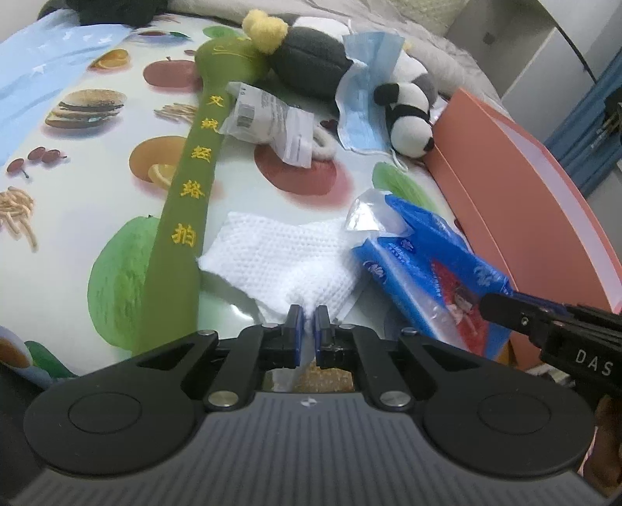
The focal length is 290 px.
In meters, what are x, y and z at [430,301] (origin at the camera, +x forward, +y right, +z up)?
(0.175, 0.077, -0.036)

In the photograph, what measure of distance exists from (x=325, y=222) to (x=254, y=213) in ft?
0.19

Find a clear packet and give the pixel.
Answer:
[268, 120]

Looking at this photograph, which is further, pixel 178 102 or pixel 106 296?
pixel 178 102

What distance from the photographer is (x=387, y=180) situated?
0.32 metres

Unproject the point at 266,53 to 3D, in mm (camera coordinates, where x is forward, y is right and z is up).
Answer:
(293, -53, 229)

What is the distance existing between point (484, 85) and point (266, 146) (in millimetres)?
1214

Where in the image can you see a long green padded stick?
(182, 217)

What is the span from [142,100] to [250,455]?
1.118 ft

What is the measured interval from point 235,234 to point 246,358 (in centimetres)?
10.9

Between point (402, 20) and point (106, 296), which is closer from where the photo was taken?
point (106, 296)

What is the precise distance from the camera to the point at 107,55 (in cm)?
28.6

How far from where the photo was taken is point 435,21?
141.9 cm

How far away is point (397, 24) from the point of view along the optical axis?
788 millimetres

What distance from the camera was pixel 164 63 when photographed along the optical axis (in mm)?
310

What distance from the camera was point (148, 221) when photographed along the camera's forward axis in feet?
0.60

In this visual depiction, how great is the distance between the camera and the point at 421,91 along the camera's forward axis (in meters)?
0.34

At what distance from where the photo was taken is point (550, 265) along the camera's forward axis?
21.2 cm

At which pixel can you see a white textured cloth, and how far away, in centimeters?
(280, 256), 18.3 centimeters

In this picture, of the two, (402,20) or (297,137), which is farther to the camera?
(402,20)
